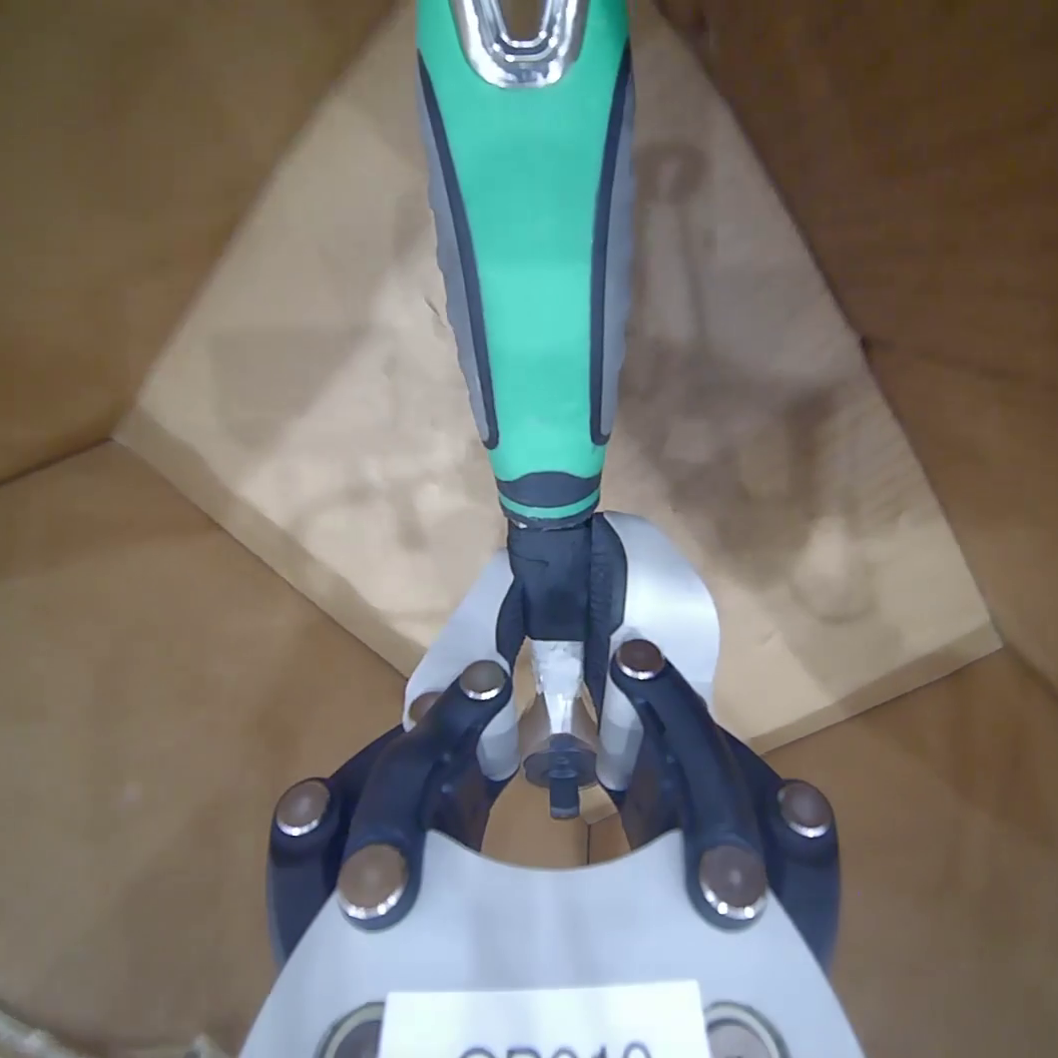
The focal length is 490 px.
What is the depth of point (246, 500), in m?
0.20
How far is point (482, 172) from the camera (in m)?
0.06
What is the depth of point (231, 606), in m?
0.18
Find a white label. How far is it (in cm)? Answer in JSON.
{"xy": [619, 1019], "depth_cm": 5.3}
